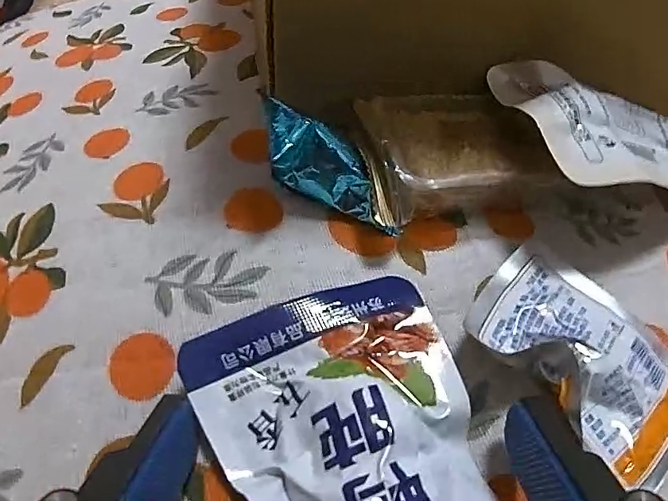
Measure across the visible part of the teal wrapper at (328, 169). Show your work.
Physical span ≈ 2.3 cm
Endpoints: (314, 199), (344, 137)
Apparent span = √((344 − 314)² + (199 − 137)²) = 69 px
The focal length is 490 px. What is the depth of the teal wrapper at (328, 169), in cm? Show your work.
Depth = focal length × physical span ÷ apparent span = 490 × 2.3 ÷ 69 = 16.3 cm
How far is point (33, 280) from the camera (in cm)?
14.0
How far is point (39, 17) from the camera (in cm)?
27.0
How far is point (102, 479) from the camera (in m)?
0.077
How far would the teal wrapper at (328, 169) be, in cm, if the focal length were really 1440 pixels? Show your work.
Depth = focal length × physical span ÷ apparent span = 1440 × 2.3 ÷ 69 = 48.0 cm
